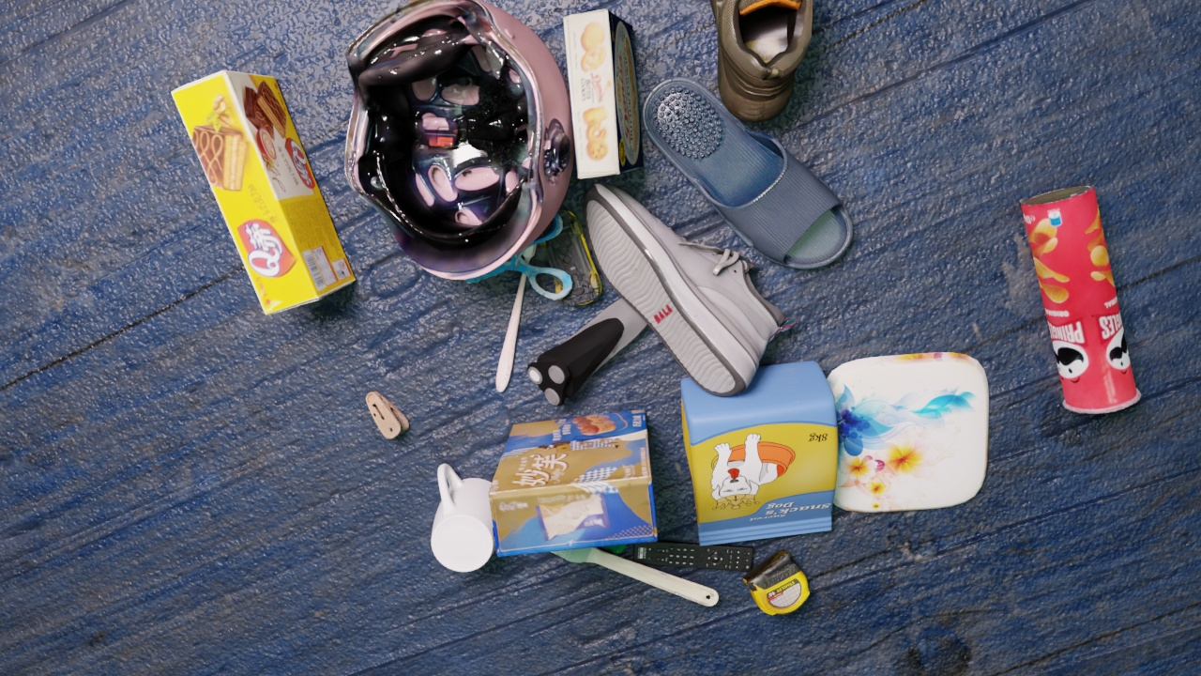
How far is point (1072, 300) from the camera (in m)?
0.86
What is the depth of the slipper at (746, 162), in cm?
87.7
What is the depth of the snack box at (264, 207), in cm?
87.8
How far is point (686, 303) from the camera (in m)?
0.85
